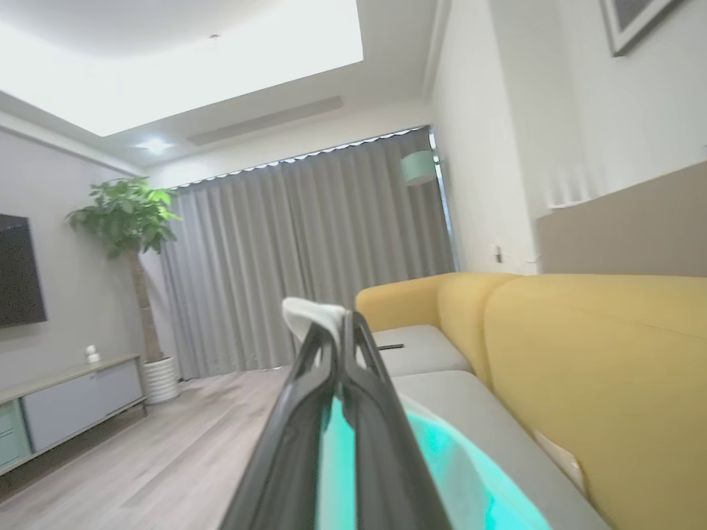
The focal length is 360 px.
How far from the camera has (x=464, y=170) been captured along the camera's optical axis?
2.613 m

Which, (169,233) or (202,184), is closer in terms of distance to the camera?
(169,233)

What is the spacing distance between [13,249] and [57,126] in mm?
1122

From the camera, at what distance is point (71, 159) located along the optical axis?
2903 mm

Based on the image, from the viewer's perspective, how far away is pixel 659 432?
46.2 cm

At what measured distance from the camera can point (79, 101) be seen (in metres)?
2.712

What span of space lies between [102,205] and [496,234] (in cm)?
299.1

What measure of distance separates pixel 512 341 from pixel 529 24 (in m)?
1.390

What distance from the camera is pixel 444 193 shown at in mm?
3528

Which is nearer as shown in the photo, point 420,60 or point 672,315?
point 672,315

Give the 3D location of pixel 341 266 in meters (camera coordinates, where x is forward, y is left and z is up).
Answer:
(3.647, 0.125, -0.022)

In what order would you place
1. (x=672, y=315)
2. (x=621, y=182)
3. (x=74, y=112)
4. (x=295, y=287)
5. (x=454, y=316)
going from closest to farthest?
(x=672, y=315) → (x=621, y=182) → (x=454, y=316) → (x=74, y=112) → (x=295, y=287)

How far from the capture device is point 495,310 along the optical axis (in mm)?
1249

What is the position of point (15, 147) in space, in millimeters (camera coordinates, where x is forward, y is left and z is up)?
(2402, 2344, 824)

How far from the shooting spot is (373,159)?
12.037 ft

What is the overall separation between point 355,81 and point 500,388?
277.5cm

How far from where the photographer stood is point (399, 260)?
360.0cm

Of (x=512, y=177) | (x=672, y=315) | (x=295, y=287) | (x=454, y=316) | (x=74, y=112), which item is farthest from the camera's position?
(x=295, y=287)

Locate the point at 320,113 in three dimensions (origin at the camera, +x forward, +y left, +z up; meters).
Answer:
(3.594, 0.319, 1.448)

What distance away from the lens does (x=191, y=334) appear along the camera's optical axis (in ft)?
12.328

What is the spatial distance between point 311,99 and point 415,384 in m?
2.825

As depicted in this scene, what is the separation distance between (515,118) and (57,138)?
323.0cm

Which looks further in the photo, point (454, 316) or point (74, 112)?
point (74, 112)
